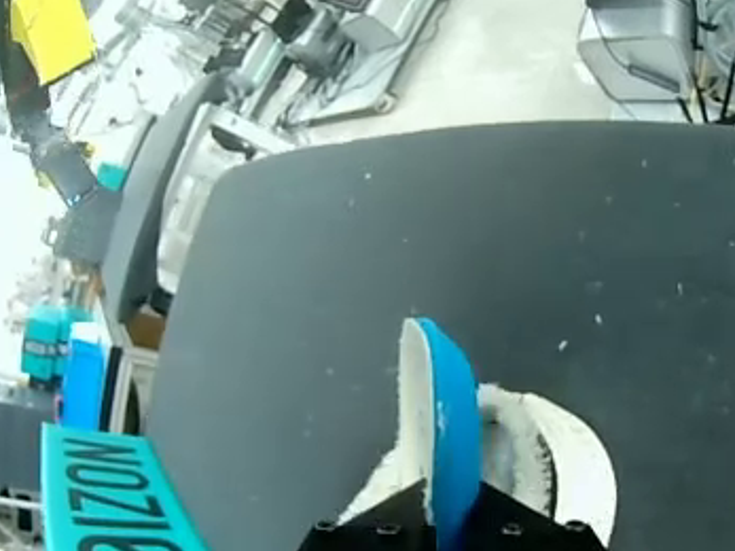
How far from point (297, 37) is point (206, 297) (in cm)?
200.4

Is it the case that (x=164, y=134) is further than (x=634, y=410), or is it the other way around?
(x=164, y=134)

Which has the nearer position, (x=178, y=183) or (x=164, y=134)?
(x=178, y=183)

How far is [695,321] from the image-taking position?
12.6 centimetres

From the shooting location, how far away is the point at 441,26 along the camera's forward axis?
171.2 centimetres

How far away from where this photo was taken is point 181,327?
0.521m

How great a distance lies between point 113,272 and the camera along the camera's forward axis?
1.307m

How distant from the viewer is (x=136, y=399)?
1.602 meters

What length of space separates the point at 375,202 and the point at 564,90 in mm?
1111

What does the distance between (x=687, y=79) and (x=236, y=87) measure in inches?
122.22

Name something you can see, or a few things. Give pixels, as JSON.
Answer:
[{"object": "blue insole", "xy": [437, 443]}]

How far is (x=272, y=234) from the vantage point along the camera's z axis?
15.31 inches

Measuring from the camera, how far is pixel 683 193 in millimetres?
143

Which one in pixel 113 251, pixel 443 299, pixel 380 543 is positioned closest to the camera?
pixel 380 543

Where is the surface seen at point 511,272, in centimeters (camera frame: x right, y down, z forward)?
(6.4, -0.2, 19.3)

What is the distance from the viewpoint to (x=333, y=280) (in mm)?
294

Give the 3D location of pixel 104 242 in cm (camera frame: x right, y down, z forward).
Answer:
(-123.5, -18.6, 182.6)

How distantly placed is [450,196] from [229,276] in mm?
273
